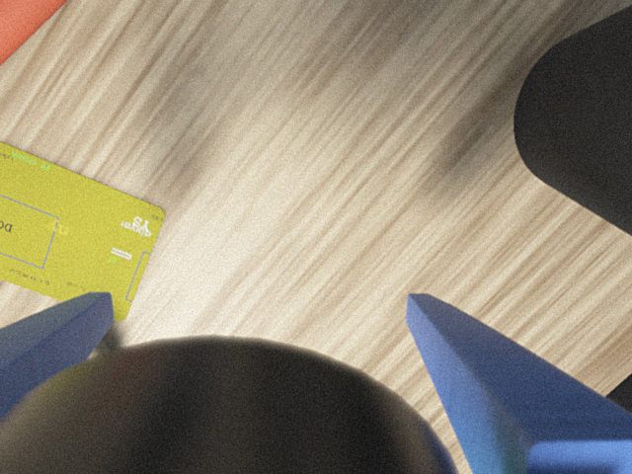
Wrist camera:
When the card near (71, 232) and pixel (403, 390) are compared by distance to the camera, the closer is the card near (71, 232).
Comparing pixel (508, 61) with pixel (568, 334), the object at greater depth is pixel (568, 334).
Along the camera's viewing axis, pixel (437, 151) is 173 millimetres out.
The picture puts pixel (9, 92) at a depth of 157 millimetres.
